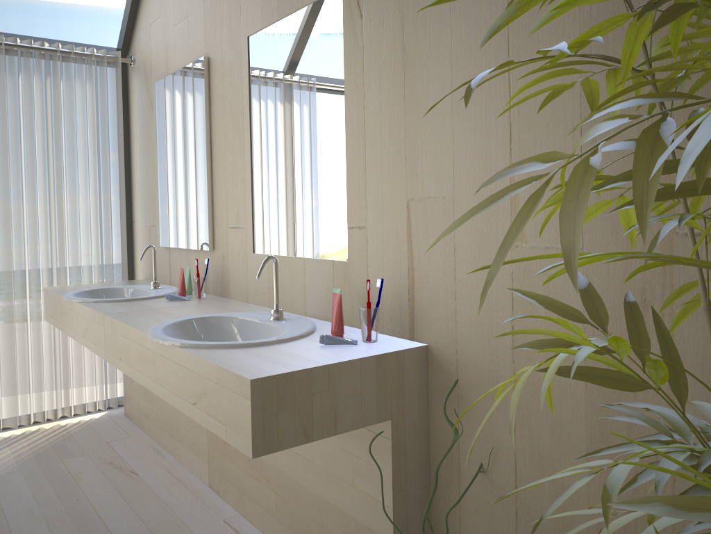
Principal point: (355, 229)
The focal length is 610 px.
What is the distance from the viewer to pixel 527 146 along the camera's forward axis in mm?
1380

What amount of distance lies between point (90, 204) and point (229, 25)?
1.52m

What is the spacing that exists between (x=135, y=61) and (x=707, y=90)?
3237mm

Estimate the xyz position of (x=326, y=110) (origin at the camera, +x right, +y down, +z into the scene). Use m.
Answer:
(-0.09, -0.39, 2.02)

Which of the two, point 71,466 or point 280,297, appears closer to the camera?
point 280,297

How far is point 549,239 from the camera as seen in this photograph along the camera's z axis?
1341 millimetres

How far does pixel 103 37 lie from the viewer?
42.0ft

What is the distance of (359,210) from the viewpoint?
1892 mm

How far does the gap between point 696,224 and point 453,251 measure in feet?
3.33

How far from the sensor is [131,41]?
3.64 metres

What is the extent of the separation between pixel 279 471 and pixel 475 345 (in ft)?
3.09

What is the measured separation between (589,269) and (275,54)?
4.83 feet

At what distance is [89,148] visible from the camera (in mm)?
3527

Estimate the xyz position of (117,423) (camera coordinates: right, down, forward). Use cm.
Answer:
(-132, 107, 340)

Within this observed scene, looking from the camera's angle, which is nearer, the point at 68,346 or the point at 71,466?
the point at 71,466

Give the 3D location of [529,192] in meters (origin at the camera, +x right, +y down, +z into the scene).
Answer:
(0.39, -0.08, 1.38)

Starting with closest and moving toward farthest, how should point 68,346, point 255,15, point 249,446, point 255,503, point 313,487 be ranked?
point 249,446
point 313,487
point 255,503
point 255,15
point 68,346

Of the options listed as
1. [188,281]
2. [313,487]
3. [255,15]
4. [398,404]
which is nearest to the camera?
[398,404]

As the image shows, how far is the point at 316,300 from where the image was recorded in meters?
2.10

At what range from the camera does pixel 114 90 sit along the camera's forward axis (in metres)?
3.58

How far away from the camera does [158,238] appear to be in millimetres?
3370

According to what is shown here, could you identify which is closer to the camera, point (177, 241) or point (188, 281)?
point (188, 281)

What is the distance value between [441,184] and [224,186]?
1.33 metres
